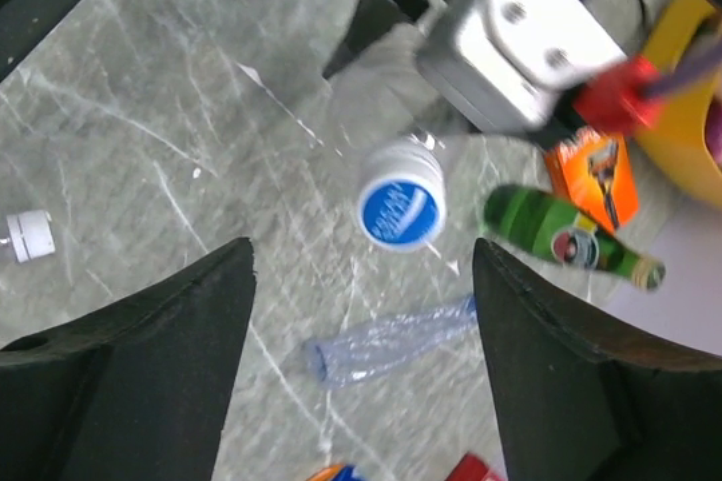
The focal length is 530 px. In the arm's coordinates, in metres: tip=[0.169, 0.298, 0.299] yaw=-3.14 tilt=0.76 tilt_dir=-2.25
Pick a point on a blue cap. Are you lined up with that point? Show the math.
Blue cap: at (401, 209)
Spot straight below the gripper: (174, 108)
Offset right in the image: about 0.022 m
Offset up in the image: about 0.004 m
Image right, in the arm's axes = (cos(yaw), sin(yaw)) = (cos(-3.14), sin(-3.14)) = (-1.000, -0.002)
Image up, in the arm's axes = (-sin(yaw), cos(yaw)) = (0.002, -1.000)
Move = offset right * image right + offset up * image up = 0.022 * (-1.000, -0.002) + 0.004 * (0.002, -1.000) = (-0.022, -0.004) m
Goal = tip + move = (0.169, 0.298) + (-0.022, -0.004) = (0.147, 0.294) m
Length of the move = sqrt((-0.022)^2 + (-0.004)^2) = 0.022 m
Lined up (within 0.02 m)? 0.022 >= 0.02, so no
